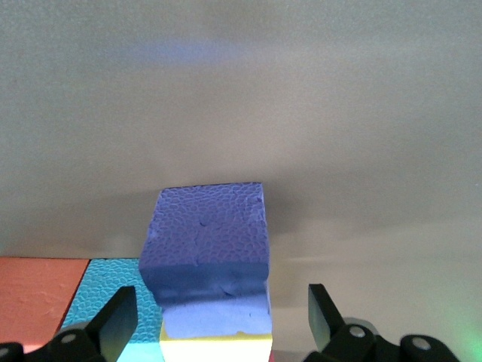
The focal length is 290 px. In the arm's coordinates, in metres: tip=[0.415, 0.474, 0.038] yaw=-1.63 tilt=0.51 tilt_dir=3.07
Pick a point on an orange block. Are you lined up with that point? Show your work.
Orange block: pixel (38, 286)
Where the gripper would land: (223, 288)
Gap right in the picture ≈ -0.122 m
Gap up in the picture ≈ -0.019 m
Picture right, in the arm's axes = (cos(yaw), sin(yaw)) = (cos(-1.63), sin(-1.63)) = (-0.059, -0.998)
Picture up, in the arm's axes = (-sin(yaw), cos(yaw)) = (0.998, -0.059)
Move = gap right × picture right + gap up × picture up = -0.122 × (-0.059, -0.998) + (-0.019) × (0.998, -0.059) = (-0.012, 0.123) m
Target = tip + move = (0.415, 0.474) + (-0.012, 0.123) = (0.403, 0.597) m
Distance to move = √((-0.012)² + 0.123²) = 0.124 m
Lined up (within 0.02 m)? 0.124 ≥ 0.02, so no
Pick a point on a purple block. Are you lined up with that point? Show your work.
Purple block: pixel (206, 250)
Where the gripper would land: (223, 288)
Gap right in the picture ≈ -0.006 m
Gap up in the picture ≈ 0.045 m
Picture right, in the arm's axes = (cos(yaw), sin(yaw)) = (cos(-1.63), sin(-1.63)) = (-0.059, -0.998)
Picture up, in the arm's axes = (-sin(yaw), cos(yaw)) = (0.998, -0.059)
Move = gap right × picture right + gap up × picture up = -0.006 × (-0.059, -0.998) + 0.045 × (0.998, -0.059) = (0.045, 0.003) m
Target = tip + move = (0.415, 0.474) + (0.045, 0.003) = (0.460, 0.477) m
Distance to move = √(0.045² + 0.003²) = 0.045 m
Lined up (within 0.02 m)? 0.045 ≥ 0.02, so no
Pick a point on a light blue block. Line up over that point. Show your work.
Light blue block: pixel (106, 274)
Where the gripper would land: (223, 288)
Gap right in the picture ≈ -0.082 m
Gap up in the picture ≈ -0.020 m (as if seen from straight overhead; perspective puts the point's pixel above the landing spot)
Picture right, in the arm's axes = (cos(yaw), sin(yaw)) = (cos(-1.63), sin(-1.63)) = (-0.059, -0.998)
Picture up, in the arm's axes = (-sin(yaw), cos(yaw)) = (0.998, -0.059)
Move = gap right × picture right + gap up × picture up = -0.082 × (-0.059, -0.998) + (-0.020) × (0.998, -0.059) = (-0.015, 0.083) m
Target = tip + move = (0.415, 0.474) + (-0.015, 0.083) = (0.400, 0.557) m
Distance to move = √((-0.015)² + 0.083²) = 0.084 m
Lined up before moving (within 0.02 m)? 0.084 ≥ 0.02, so no
